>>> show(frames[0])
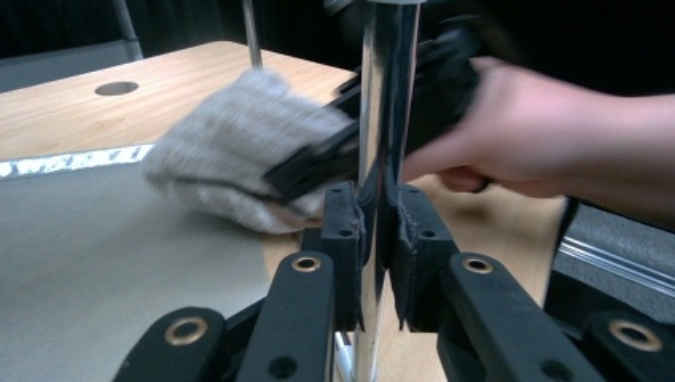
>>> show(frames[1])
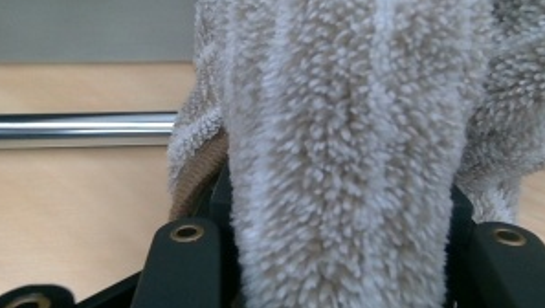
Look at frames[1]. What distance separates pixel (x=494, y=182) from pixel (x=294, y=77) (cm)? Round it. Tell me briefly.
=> Going straight from pixel (x=494, y=182) to pixel (x=294, y=77) covers 6 cm.
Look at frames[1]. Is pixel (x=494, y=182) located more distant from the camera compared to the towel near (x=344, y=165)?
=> yes
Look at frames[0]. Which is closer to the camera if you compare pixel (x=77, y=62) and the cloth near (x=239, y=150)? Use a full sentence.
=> From the camera's viewpoint, the closer of pixel (x=77, y=62) and the cloth near (x=239, y=150) is the cloth near (x=239, y=150).
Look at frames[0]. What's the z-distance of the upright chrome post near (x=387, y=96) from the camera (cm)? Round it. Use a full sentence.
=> The depth at the upright chrome post near (x=387, y=96) is 8 cm.
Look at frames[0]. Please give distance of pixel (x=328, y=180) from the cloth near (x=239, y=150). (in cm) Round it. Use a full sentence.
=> The distance from pixel (x=328, y=180) to the cloth near (x=239, y=150) is 6 cm.
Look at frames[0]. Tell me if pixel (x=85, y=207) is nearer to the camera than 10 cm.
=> no
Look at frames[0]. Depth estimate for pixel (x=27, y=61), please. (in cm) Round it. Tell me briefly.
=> The range from the camera to pixel (x=27, y=61) is 130 cm.
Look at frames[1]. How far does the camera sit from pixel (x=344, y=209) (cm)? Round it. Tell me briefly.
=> From the lens, pixel (x=344, y=209) is about 6 cm away.
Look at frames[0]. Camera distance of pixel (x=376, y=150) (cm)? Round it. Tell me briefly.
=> The photo places pixel (x=376, y=150) at a depth of 8 cm.
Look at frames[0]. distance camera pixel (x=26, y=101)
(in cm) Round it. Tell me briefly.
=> The depth at pixel (x=26, y=101) is 40 cm.
